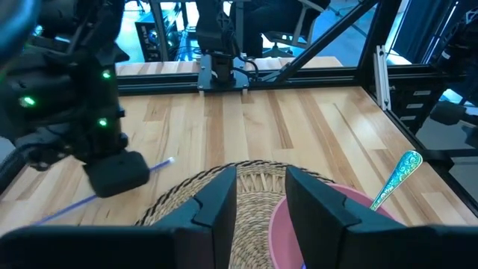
Would the camera flash's light be stronger by the time it reached the teal patterned spoon at [411, 161] than at the thin blue straw at [169, 161]?
[A] no
[B] yes
Answer: B
Viewed from the camera, which direction does the teal patterned spoon at [411, 161] move if it trades places with the thin blue straw at [169, 161]: right or left?
[A] left
[B] right
Answer: A
To switch this shot from landscape to portrait, suppose you rotate it a quarter turn to the right, clockwise. Would the thin blue straw at [169, 161] then sit above or below the teal patterned spoon at [411, 161]?
[A] above
[B] below
Answer: A
